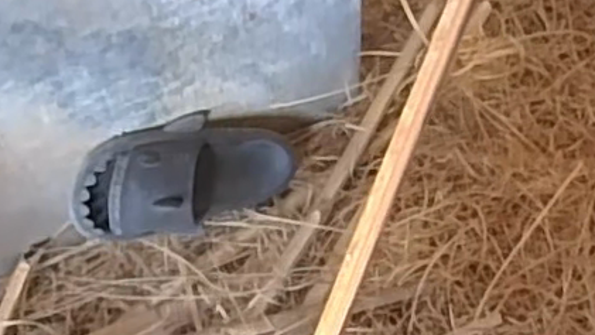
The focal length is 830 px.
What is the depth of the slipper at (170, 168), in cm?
101.6
